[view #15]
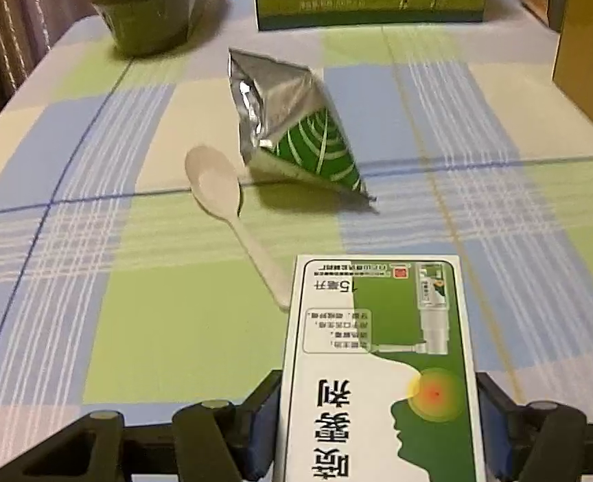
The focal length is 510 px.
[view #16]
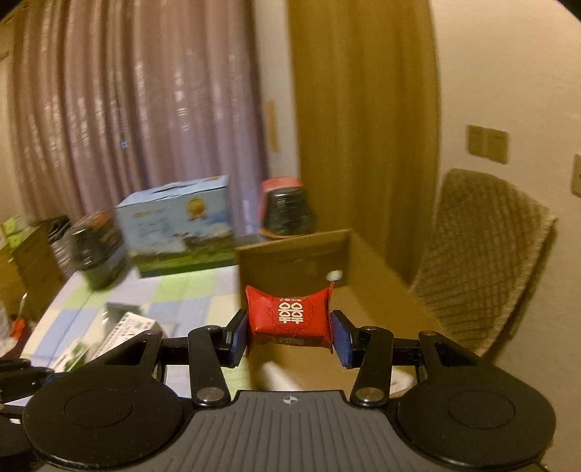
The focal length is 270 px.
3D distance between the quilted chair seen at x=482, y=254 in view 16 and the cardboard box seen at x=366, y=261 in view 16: 0.43 m.
